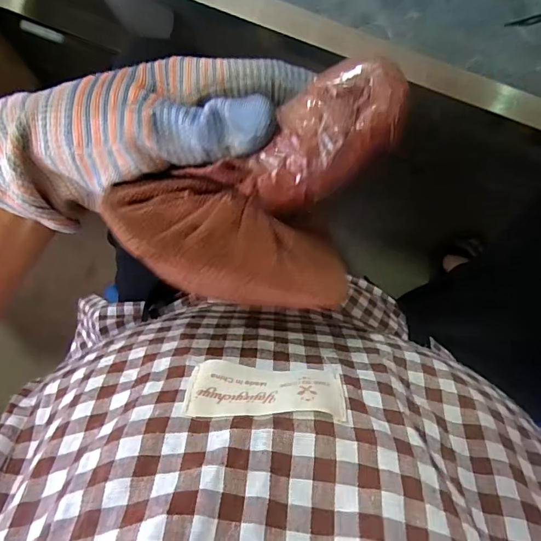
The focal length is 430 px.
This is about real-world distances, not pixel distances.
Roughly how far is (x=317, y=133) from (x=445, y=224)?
67.8 cm

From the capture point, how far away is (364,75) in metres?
0.179

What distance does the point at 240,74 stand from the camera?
203 millimetres

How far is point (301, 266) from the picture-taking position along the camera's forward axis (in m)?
0.193

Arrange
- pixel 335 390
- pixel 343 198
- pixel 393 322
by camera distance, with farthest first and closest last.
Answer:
pixel 343 198
pixel 393 322
pixel 335 390

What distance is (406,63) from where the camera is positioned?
0.366 m

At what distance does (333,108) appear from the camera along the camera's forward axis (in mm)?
183

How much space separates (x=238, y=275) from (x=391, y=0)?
318 millimetres

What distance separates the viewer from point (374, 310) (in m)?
0.354

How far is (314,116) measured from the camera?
0.605 ft

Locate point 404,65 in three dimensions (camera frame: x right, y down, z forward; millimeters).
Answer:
(113, -173, 367)

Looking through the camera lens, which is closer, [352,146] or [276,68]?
[352,146]

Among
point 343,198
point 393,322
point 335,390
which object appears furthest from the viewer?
point 343,198

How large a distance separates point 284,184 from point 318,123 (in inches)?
1.16

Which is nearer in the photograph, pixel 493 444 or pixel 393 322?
pixel 493 444

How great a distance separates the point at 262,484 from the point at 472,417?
111 mm

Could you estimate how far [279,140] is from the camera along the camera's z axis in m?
0.189

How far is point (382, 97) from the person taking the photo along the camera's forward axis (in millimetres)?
180

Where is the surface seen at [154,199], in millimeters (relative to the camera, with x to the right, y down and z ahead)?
(-49, -30, 183)

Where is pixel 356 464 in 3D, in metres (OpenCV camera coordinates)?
(0.030, 0.068, 0.152)

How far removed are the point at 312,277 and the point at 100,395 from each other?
0.341 ft

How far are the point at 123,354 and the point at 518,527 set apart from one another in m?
0.180
